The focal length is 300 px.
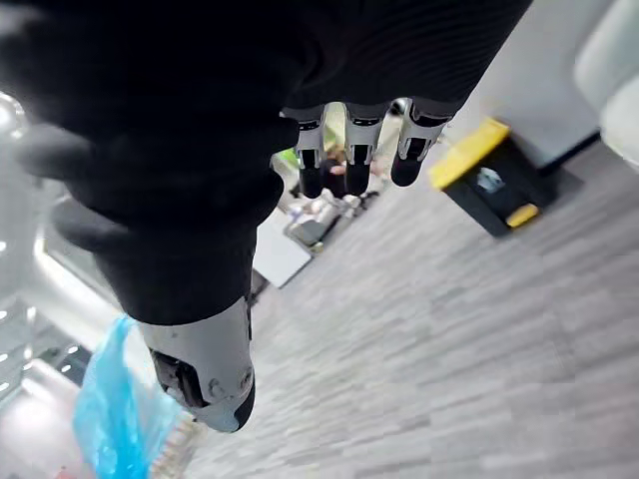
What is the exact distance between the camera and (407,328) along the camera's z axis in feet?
4.599

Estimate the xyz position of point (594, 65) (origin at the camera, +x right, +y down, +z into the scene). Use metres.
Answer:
(0.763, -0.500, 0.790)

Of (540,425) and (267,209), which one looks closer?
(267,209)

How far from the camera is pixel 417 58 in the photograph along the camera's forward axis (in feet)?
0.278

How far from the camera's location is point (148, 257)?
8.2 cm

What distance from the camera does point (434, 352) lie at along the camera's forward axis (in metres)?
1.161

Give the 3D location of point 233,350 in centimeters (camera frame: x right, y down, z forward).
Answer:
(-4.8, 6.2, 18.4)

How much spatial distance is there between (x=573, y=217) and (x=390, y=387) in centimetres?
92.5

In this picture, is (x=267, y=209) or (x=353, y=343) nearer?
(x=267, y=209)

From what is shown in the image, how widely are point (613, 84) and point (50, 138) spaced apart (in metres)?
1.126

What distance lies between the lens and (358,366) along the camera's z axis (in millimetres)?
1529

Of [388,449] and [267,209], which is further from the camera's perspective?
[388,449]

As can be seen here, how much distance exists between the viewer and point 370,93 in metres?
0.100

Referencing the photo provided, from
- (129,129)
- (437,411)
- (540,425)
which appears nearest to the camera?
(129,129)

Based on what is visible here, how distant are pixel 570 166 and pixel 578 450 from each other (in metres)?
1.114

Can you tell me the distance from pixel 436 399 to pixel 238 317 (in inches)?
42.29

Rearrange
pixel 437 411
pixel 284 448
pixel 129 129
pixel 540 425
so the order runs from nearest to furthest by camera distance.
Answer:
1. pixel 129 129
2. pixel 540 425
3. pixel 437 411
4. pixel 284 448

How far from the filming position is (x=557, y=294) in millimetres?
914

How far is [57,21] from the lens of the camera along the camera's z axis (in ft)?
0.175

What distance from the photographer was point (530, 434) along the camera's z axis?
722 millimetres

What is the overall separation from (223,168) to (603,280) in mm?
1132

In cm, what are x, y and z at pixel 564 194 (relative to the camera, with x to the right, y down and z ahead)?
(98.0, -21.9, 116.0)

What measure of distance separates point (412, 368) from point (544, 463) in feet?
1.838
